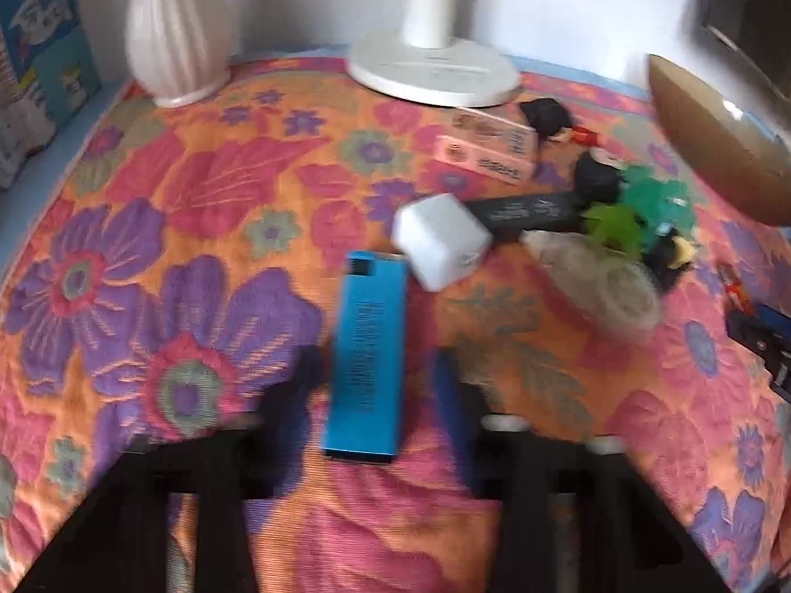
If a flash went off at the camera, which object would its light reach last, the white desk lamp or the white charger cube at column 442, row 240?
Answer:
the white desk lamp
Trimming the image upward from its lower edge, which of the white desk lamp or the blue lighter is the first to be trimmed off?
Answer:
the blue lighter
